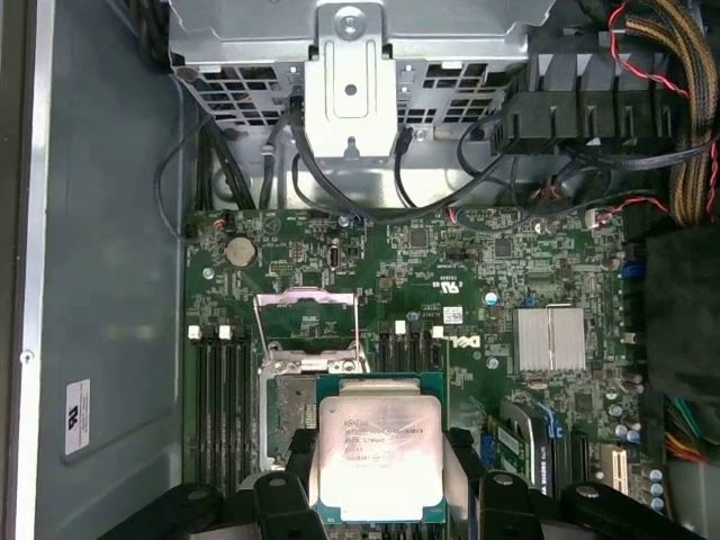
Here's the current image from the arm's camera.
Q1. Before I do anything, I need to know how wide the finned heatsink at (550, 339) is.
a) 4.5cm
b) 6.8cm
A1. a

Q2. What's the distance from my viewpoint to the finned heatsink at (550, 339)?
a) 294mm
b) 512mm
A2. a

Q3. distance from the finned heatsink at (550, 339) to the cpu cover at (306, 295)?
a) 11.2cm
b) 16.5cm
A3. b

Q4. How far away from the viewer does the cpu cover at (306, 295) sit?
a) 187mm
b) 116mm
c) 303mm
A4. c

